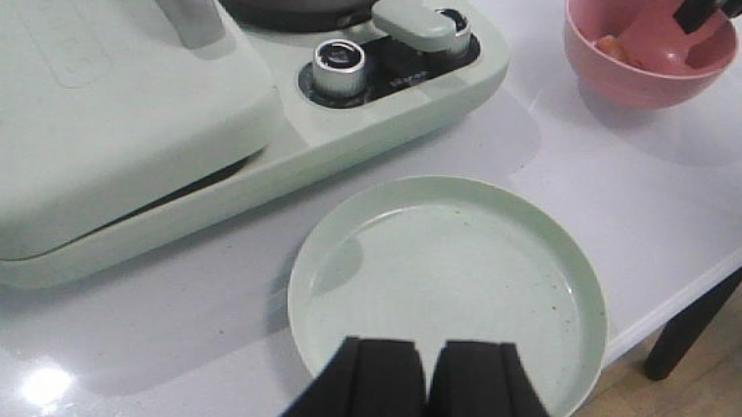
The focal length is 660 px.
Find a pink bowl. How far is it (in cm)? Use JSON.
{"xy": [628, 6], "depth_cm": 55.8}
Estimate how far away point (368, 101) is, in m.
0.416
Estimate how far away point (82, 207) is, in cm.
31.4
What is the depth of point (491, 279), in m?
0.413
